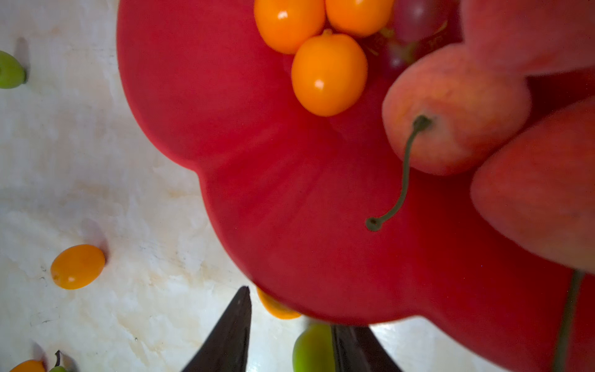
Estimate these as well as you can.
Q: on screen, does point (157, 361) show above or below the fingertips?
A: below
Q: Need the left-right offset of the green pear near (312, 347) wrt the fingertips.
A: 0.013 metres right
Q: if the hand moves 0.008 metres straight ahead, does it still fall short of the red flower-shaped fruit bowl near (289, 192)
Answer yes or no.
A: yes
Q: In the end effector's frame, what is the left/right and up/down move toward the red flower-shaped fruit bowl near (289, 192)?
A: 0.001 metres right; 0.040 metres up
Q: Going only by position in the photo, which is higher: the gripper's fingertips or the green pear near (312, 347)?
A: the gripper's fingertips
